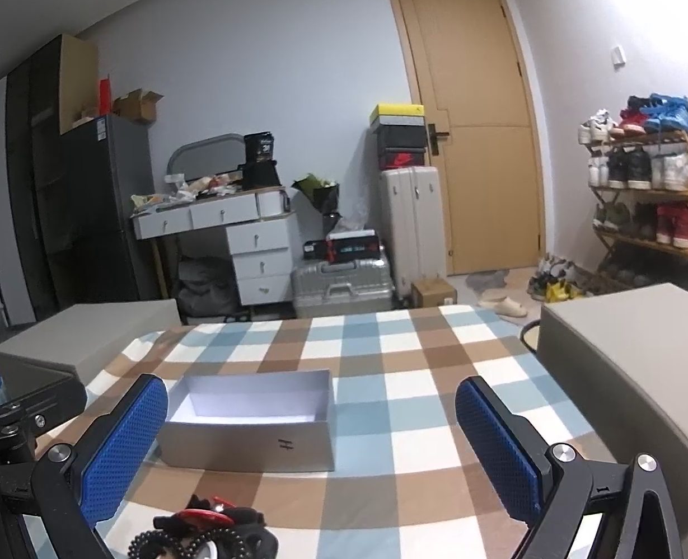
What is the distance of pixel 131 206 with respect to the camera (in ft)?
6.130

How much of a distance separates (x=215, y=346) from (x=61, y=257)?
7.370ft

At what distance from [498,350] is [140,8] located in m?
3.213

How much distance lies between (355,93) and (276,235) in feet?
3.568

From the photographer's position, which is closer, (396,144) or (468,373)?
(468,373)

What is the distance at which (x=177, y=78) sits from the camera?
1.970 m

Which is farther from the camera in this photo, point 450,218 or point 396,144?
point 450,218

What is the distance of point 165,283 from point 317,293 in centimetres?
113.7

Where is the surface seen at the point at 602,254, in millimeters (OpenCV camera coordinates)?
(1542, -140, 1623)

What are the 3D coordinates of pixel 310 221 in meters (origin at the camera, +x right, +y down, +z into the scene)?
(-0.212, -0.372, 2.179)

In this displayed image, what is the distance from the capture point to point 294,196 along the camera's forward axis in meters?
2.137

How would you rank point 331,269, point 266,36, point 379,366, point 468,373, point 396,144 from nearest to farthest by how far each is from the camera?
point 468,373
point 379,366
point 331,269
point 396,144
point 266,36

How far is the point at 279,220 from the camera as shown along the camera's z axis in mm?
1797

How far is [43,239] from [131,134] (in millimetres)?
1083

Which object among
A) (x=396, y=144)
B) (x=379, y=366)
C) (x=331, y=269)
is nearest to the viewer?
(x=379, y=366)

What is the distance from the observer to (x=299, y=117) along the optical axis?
2.062 metres

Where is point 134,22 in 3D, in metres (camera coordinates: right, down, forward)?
(-1.623, -2.092, 1.803)

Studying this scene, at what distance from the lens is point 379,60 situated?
6.391 feet

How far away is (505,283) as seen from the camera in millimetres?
2030

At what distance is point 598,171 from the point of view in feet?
3.927

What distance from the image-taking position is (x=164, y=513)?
0.231 m

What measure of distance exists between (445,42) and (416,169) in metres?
1.149

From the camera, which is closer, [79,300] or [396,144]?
[396,144]
